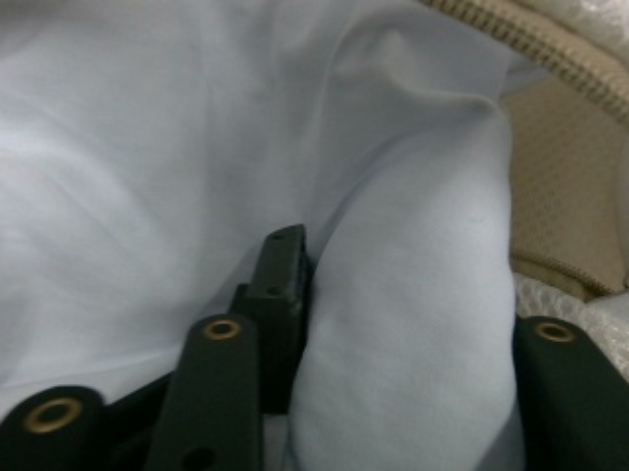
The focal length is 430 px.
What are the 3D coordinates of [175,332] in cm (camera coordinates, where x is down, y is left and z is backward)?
(2.8, 4.0, -12.4)

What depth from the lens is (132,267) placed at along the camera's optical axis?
12.8 centimetres

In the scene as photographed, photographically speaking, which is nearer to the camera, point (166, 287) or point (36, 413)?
point (36, 413)

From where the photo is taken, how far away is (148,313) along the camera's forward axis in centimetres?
12.6

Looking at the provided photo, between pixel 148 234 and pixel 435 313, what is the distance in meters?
0.095

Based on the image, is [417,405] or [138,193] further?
[138,193]

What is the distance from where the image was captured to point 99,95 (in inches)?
5.32

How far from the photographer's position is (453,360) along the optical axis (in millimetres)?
63

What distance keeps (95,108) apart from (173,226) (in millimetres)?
45

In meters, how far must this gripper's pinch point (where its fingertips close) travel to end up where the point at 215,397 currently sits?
0.062

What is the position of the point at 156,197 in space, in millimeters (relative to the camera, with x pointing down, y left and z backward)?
(-12, 49, -133)

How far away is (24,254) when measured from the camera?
12.1 cm

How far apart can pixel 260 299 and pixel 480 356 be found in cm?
3.9

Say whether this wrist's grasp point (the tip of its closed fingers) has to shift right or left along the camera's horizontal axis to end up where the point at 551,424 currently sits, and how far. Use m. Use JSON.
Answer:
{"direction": "right", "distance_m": 0.018}

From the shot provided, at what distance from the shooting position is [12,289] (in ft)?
0.388

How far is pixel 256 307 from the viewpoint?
0.079 m

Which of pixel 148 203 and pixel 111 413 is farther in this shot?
pixel 148 203

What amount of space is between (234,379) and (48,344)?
0.085 metres

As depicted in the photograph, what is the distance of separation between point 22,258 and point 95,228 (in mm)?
20

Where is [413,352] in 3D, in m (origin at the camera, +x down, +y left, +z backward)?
(0.018, -0.015, -0.066)

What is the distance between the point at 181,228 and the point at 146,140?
0.030 metres

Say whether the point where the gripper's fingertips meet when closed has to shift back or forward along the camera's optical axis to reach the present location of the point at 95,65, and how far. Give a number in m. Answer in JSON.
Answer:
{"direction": "forward", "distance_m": 0.022}

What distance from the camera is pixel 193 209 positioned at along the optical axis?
0.132 m

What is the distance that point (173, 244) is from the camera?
131mm

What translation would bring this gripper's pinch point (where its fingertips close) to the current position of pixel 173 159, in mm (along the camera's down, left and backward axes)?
(-31, 56, -20)
